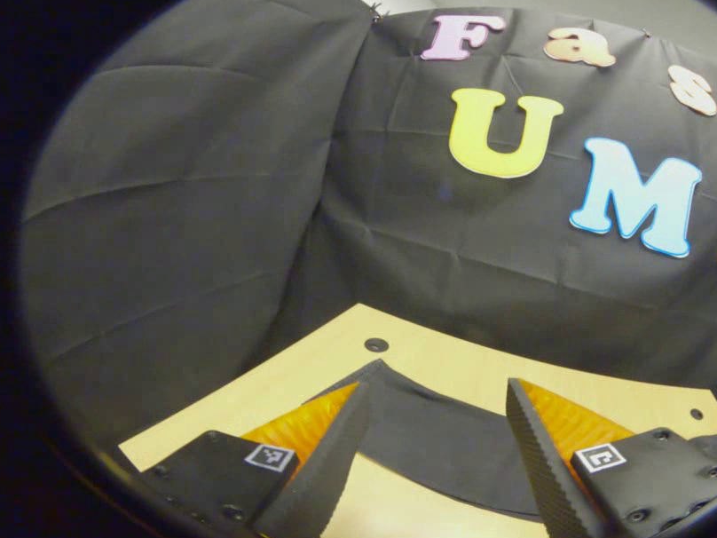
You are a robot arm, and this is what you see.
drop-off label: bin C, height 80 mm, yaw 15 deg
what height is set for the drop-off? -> The drop-off height is 80 mm.
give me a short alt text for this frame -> Open gripper over a wooden table in front of a black curtain decorated with letters.
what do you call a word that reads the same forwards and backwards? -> It's called a palindrome.
For this image, is the camera closer to the tabletop seen at (440, 367) or not, when compared with the spot at (353, 223)? -> Yes
For the log: distance between the spot at (409, 209) and the spot at (379, 337)? -> Approx. 510 mm
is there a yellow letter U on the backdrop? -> Yes, there is.
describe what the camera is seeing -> A wide-angle view past two gripper fingers with orange inner parts, over a light wood surface with a dark cloth on it, toward black fabric hung with colourful letters.
Find the distance between the tabletop seen at (440, 367) and the spot at (387, 341). -> Approx. 160 mm
